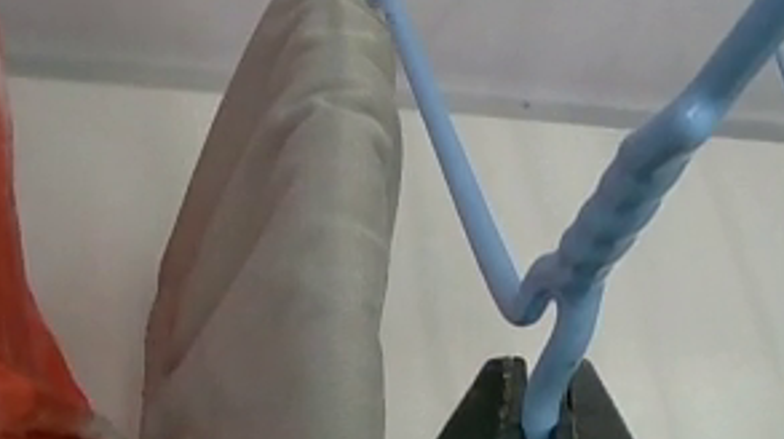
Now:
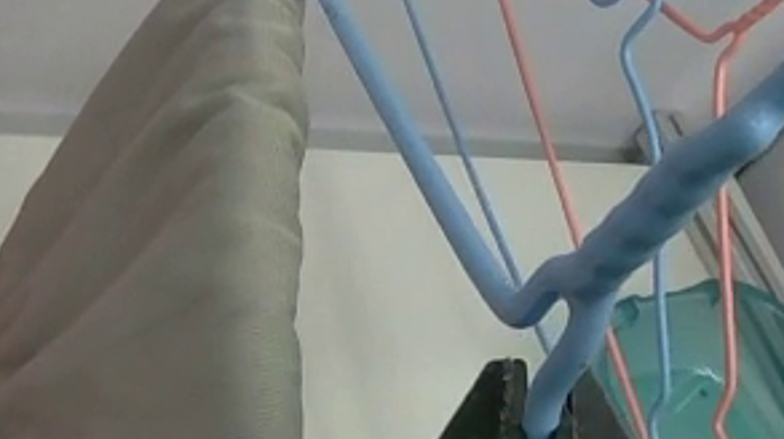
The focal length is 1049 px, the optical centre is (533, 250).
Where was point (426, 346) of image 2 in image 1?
[726, 341]
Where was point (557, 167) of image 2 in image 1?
out of view
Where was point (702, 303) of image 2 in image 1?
out of view
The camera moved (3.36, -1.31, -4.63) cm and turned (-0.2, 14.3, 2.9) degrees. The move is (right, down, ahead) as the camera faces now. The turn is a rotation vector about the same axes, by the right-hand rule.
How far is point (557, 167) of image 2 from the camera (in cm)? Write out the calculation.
Match in image 1: out of view, so can't triangulate
Depth by eye ≈ 95.6 cm
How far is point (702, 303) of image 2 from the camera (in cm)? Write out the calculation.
Match in image 1: out of view, so can't triangulate
Depth by eye ≈ 84.8 cm
